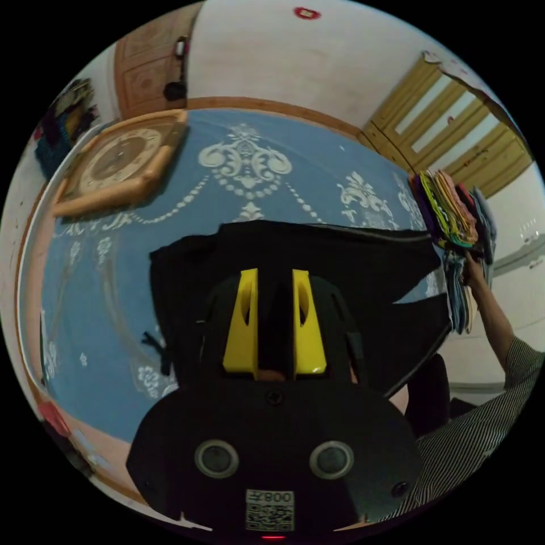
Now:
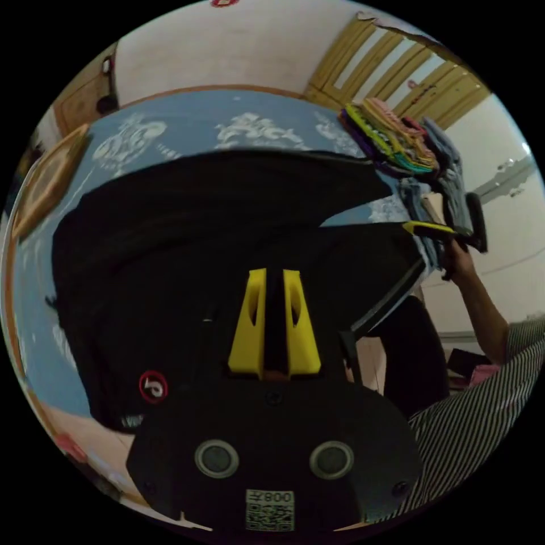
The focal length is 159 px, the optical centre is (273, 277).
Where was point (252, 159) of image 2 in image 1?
[371, 239]
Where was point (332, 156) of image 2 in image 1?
[411, 237]
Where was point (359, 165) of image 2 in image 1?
[423, 240]
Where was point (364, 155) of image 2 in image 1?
[426, 227]
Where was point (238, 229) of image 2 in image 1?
[368, 308]
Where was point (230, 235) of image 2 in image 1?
[364, 313]
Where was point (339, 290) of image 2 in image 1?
[404, 351]
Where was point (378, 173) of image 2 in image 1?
[434, 247]
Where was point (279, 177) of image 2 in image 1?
[385, 260]
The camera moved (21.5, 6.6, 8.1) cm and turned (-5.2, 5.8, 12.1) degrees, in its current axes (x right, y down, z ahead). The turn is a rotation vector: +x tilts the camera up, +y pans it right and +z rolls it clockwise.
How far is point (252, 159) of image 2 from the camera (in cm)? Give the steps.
In image 1: (371, 239)
Lens distortion: too large to triangulate
Depth by eye ≈ 26.4 cm
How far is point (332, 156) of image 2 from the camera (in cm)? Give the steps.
In image 1: (411, 237)
Lens distortion: too large to triangulate
Depth by eye ≈ 35.8 cm
